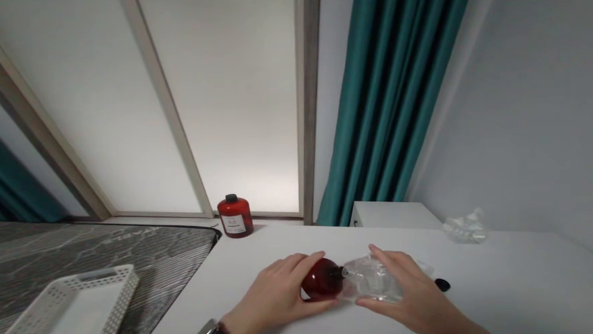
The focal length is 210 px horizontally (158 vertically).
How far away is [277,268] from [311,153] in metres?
1.053

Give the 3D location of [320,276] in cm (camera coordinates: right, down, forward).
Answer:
(3.4, 20.7, 27.6)

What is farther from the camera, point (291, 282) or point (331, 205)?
point (331, 205)

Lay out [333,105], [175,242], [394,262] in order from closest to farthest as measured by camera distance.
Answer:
[394,262] → [175,242] → [333,105]

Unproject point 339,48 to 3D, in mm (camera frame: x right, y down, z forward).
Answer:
(210, -738, 1106)

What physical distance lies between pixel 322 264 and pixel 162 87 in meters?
1.496

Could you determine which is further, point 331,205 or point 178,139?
point 178,139

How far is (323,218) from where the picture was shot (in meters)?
1.447

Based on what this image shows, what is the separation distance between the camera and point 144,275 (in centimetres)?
64.0

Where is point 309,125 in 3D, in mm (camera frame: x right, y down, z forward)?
(75, -301, 1230)

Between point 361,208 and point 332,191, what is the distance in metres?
0.220

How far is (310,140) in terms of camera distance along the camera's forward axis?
125.6cm

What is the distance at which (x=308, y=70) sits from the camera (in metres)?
1.110

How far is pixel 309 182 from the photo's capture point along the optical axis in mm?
1399

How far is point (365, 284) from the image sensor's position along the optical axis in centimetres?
26.0

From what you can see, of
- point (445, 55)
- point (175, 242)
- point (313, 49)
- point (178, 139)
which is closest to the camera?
point (175, 242)

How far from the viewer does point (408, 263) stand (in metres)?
0.261

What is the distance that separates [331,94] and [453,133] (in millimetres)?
706

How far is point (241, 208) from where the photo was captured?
0.510 meters

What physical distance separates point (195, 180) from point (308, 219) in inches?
37.56

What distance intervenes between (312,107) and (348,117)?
0.236 m

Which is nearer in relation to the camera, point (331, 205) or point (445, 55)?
point (445, 55)

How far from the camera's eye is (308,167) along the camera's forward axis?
4.419 ft
